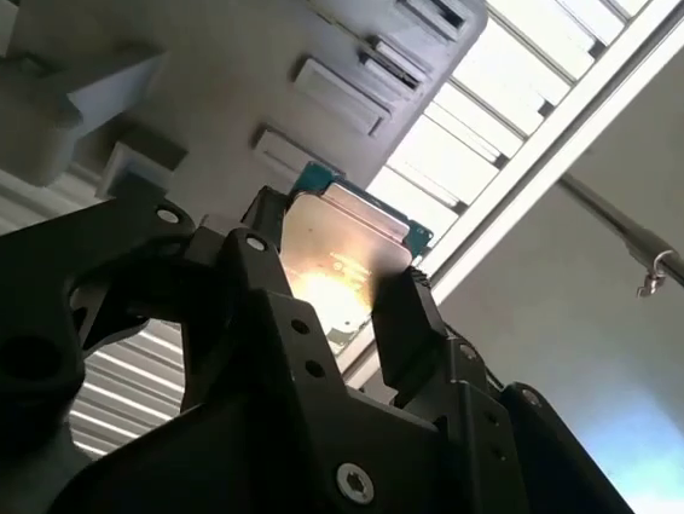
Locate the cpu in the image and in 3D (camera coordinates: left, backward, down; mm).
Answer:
(348, 234), at (-2, -139, -7)

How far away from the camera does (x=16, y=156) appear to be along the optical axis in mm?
153

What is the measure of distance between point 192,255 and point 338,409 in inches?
1.98

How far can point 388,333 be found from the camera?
14.0cm

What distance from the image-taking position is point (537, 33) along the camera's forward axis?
279mm

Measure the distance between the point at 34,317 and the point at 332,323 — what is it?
0.102 meters

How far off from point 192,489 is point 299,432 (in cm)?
1.5

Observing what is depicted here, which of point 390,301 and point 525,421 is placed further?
point 390,301

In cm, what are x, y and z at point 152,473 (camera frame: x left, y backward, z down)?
(2.4, -5.9, 2.7)

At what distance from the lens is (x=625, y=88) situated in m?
0.294

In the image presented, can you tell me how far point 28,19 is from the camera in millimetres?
255

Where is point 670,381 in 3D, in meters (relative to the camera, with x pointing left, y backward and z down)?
(-1.070, -1.576, 0.406)

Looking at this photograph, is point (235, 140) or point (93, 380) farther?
point (93, 380)

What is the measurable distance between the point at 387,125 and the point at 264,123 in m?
0.074

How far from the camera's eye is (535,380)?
5.080ft

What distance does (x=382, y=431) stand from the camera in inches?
3.19

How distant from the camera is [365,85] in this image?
28.1cm

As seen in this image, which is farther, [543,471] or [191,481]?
[543,471]
